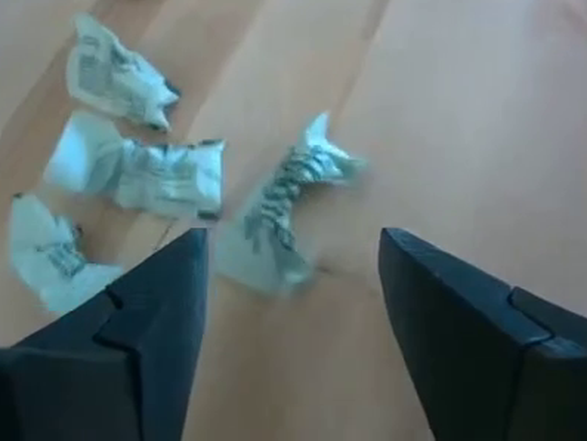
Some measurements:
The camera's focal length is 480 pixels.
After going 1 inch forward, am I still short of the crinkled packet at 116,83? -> Yes
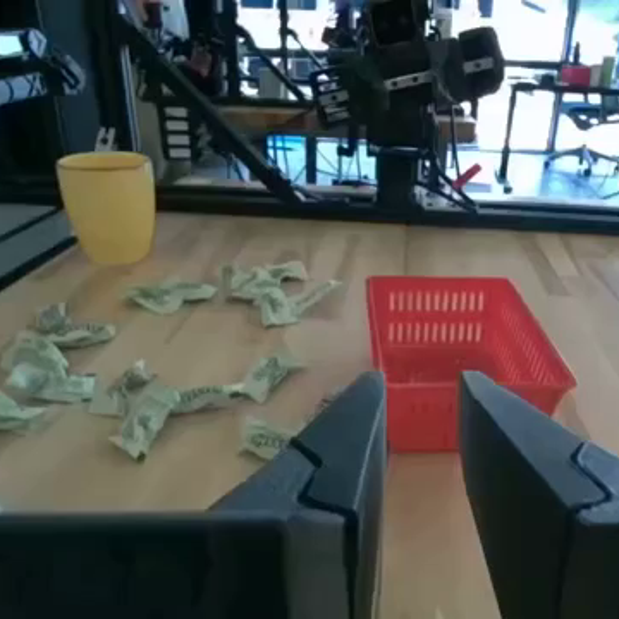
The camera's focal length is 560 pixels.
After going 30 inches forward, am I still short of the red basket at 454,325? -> No
